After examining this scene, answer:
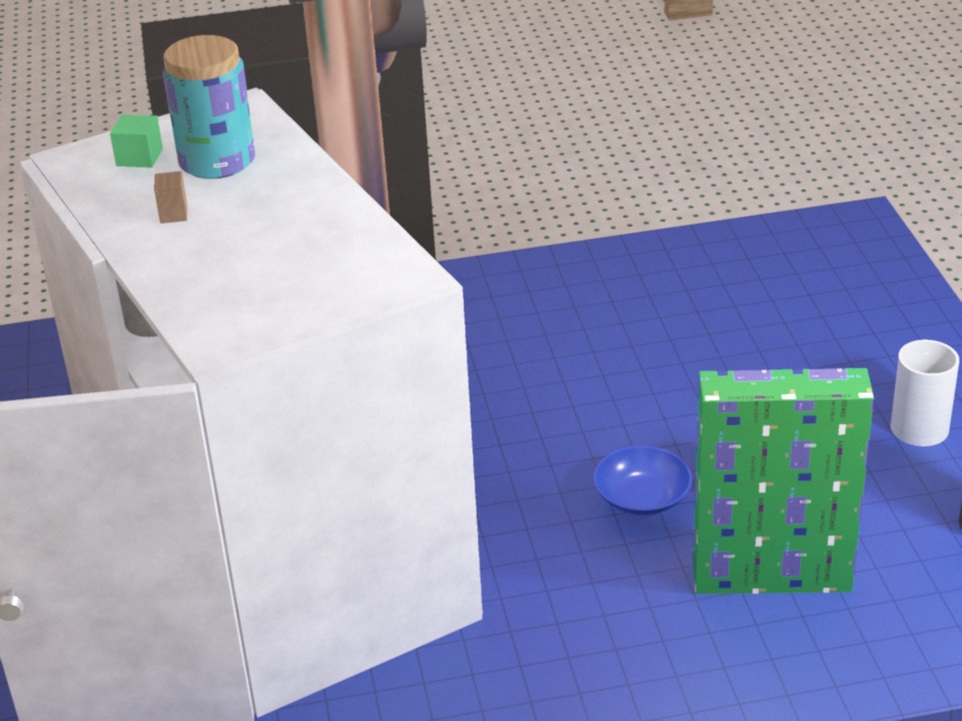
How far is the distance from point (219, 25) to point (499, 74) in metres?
1.364

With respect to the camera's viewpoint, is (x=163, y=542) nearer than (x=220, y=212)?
Yes

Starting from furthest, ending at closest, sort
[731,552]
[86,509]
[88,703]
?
[731,552]
[88,703]
[86,509]

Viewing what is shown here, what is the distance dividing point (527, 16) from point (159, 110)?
185.2cm

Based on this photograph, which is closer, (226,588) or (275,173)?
(226,588)

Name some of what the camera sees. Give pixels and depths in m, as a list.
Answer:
- bowl (642, 480): 2.238 m
- box (779, 480): 1.971 m

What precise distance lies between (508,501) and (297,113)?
4.802 feet

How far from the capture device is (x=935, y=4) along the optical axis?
498.7 cm

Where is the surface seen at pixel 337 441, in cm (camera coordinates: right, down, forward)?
(-14.4, 8.2, 180.9)

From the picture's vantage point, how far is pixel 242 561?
1828 mm

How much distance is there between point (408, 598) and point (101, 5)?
363.3 cm

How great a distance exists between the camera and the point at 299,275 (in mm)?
1822

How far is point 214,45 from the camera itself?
6.356 feet

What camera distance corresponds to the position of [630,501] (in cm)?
220.8

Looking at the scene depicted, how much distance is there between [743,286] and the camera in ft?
8.430

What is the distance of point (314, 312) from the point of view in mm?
1768

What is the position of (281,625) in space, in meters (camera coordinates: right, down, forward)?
(-0.211, 0.281, 1.905)

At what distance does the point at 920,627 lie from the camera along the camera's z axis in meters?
2.022
